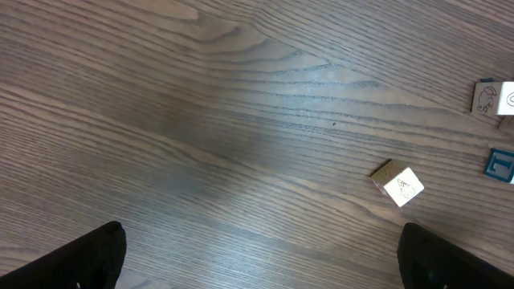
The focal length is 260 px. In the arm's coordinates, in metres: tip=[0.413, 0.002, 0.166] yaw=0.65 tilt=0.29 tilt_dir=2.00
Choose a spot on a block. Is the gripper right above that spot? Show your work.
Block: pixel (395, 180)
Spot straight below the gripper: (246, 149)
Offset right in the image ≈ 0.142 m
Offset up in the image ≈ -0.025 m
Image right, in the arm's axes = (cos(yaw), sin(yaw)) = (cos(0.65), sin(0.65)) = (0.796, 0.605)
Image up, in the arm's axes = (-sin(yaw), cos(yaw)) = (-0.605, 0.796)
Move = offset right × image right + offset up × image up = 0.142 × (0.796, 0.605) + (-0.025) × (-0.605, 0.796) = (0.128, 0.066) m
Goal = tip + move = (0.413, 0.002) + (0.128, 0.066) = (0.541, 0.068) m
Distance to move = √(0.128² + 0.066²) = 0.144 m
Lined up (within 0.02 m)? 0.144 ≥ 0.02, so no
